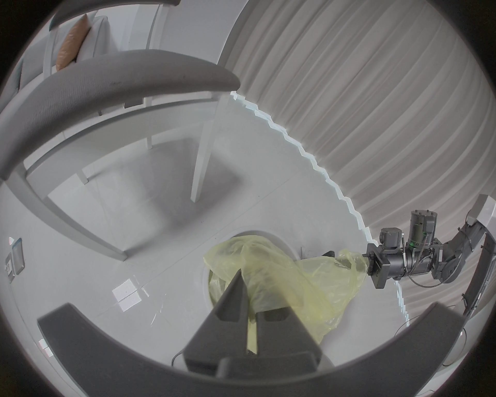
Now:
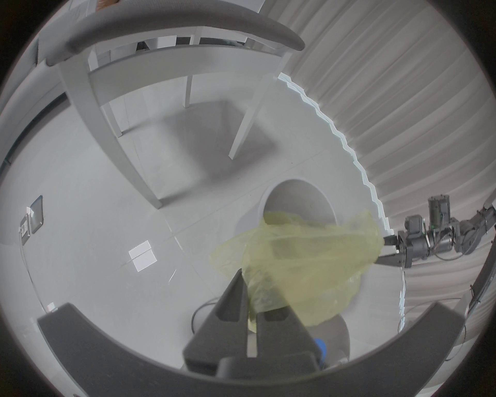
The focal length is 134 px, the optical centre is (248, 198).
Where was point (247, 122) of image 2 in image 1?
[199, 169]
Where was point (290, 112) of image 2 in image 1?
[256, 142]
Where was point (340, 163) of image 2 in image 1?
[311, 185]
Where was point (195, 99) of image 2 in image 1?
[158, 140]
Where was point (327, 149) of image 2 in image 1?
[296, 173]
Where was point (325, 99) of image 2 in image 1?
[292, 123]
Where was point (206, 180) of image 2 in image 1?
[169, 227]
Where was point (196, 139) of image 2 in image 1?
[158, 184]
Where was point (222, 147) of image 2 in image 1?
[183, 190]
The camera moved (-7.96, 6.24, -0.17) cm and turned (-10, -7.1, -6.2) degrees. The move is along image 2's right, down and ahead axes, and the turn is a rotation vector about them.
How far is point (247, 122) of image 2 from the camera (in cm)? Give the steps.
Same point in image 1: (199, 169)
Lens distortion: too large to triangulate
Depth ~ 36.0 cm
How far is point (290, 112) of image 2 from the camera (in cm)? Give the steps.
Same point in image 1: (256, 142)
Lens distortion: too large to triangulate
Depth ~ 84.9 cm
